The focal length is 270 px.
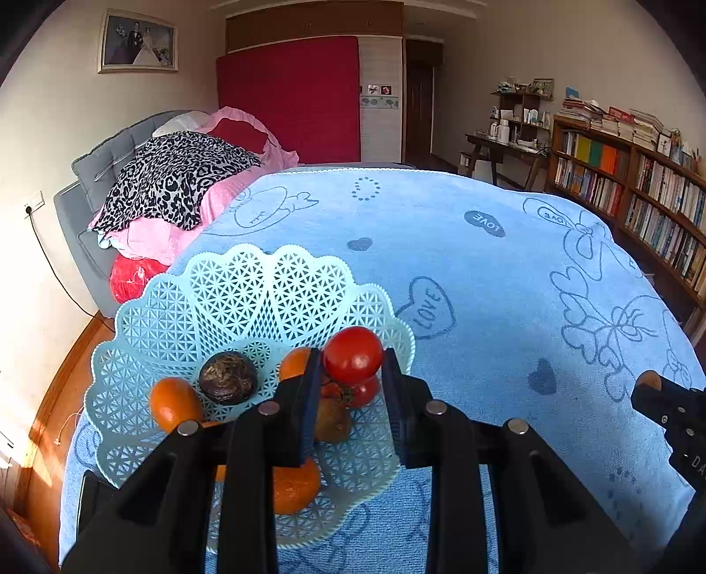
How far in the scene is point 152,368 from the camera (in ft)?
0.520

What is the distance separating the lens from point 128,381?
0.136m

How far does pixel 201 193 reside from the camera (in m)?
0.905

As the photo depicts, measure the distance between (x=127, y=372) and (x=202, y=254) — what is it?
4.54 inches

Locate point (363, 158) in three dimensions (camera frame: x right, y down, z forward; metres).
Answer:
(0.174, -1.735, 3.323)

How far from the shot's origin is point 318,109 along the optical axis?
276.2cm

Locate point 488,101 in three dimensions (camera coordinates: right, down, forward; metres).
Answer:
(1.762, -2.398, 2.517)

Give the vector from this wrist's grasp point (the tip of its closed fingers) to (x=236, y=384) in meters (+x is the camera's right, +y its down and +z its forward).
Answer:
(-0.073, 0.026, 0.025)

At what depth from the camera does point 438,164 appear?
13.572 ft

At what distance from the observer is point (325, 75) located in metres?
2.520

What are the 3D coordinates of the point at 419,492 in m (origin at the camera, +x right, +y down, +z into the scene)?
(0.040, 0.119, 0.122)

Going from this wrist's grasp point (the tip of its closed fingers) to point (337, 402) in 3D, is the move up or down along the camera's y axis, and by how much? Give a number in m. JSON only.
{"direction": "down", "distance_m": 0.028}

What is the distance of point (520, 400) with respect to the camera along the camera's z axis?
0.541 feet

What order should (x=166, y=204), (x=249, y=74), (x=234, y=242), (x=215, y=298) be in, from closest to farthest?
(x=215, y=298)
(x=234, y=242)
(x=166, y=204)
(x=249, y=74)

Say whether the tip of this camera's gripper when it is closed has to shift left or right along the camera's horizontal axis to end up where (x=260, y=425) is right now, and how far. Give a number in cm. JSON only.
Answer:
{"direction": "left", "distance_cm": 2.6}

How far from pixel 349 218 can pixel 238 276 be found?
0.206 m

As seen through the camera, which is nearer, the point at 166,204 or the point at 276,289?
the point at 276,289

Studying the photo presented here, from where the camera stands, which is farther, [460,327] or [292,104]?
[292,104]

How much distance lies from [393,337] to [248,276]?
0.131m

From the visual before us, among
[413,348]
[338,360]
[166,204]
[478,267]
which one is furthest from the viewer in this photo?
[166,204]

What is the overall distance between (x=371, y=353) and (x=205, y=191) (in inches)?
42.00

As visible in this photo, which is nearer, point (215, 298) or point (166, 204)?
point (215, 298)

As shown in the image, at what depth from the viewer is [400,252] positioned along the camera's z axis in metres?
0.312

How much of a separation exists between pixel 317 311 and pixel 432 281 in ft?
0.423

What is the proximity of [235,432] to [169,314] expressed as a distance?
0.169 metres

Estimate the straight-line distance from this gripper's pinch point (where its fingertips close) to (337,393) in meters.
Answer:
0.027

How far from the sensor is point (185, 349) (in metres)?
0.186
